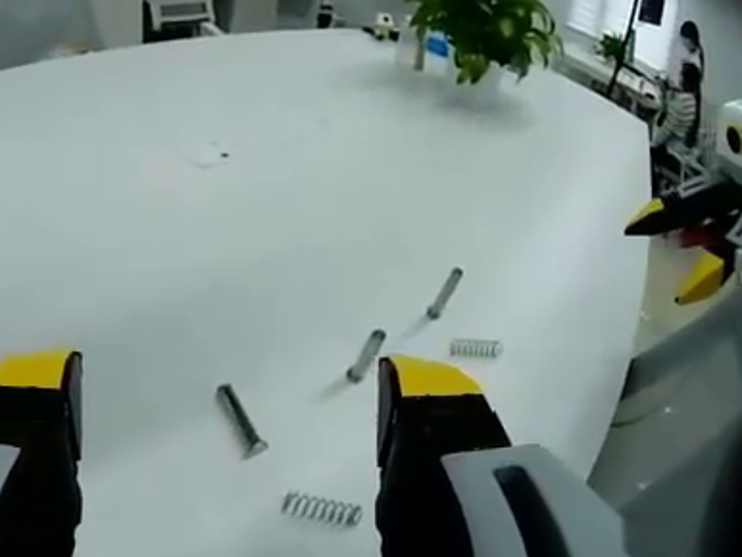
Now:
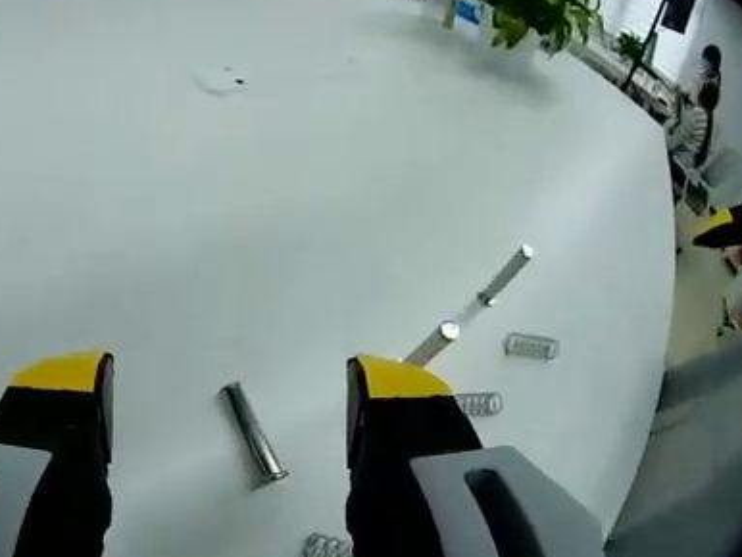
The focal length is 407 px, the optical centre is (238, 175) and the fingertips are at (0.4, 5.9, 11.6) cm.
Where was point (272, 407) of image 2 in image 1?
[261, 397]
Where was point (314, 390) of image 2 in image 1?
[293, 384]
